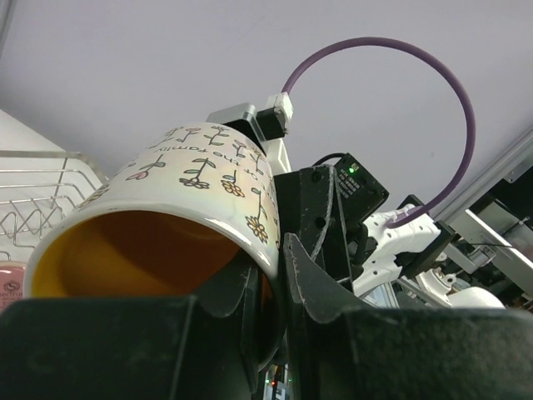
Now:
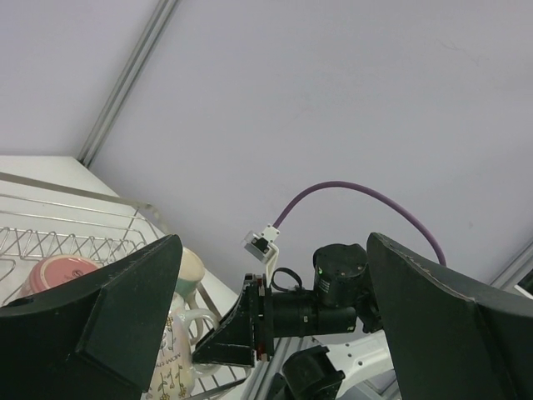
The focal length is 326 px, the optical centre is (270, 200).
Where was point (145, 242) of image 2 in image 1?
[83, 198]
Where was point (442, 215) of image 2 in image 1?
[405, 149]
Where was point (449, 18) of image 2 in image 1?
out of view
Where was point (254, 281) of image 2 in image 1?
moved
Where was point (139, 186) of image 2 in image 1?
[62, 123]
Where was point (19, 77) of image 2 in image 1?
out of view
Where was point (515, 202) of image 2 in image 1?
[476, 135]
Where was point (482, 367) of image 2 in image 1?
on the gripper
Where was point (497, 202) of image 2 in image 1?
[460, 135]
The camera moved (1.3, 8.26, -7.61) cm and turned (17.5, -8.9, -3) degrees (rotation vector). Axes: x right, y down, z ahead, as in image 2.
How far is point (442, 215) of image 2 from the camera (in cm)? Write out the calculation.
Same point in image 1: (405, 149)
Lens distortion: small
Corrected for the turn = (405, 149) rotated by (-17.5, 8.9, 3) degrees = (470, 259)
Disparity in y = 259 - 215 = 44 px
Pixels from centre = 259 - 200 = 59 px
Depth = (focal length * move down - pixels from centre * move ahead) / disparity = (326 * 8.26 - 59 * (-7.61)) / 44 = (2692.76 - (-448.99)) / 44 = 3141.75 / 44 = 71.4 cm
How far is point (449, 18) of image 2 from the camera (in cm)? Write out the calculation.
Same point in image 1: out of view, so can't triangulate
Depth by eye ≈ 67.3 cm
